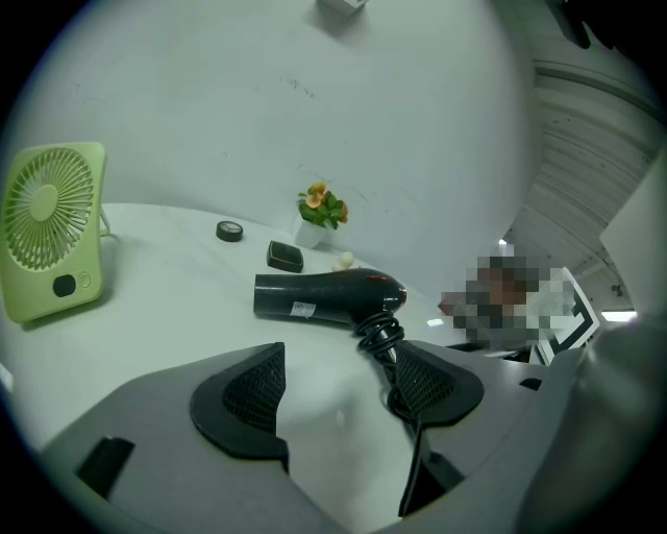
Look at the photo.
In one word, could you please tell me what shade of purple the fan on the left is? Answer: Green
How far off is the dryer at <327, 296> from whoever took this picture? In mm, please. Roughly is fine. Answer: Roughly 186 millimetres.
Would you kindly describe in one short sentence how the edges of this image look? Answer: The corners are dark and the view is curved, as with a fisheye lens.
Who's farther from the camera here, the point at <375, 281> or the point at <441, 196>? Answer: The point at <441, 196>.
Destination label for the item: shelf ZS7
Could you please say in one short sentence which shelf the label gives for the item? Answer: The label gives shelf ZS7.
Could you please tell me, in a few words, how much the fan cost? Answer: Sorry, the photo can't show that.
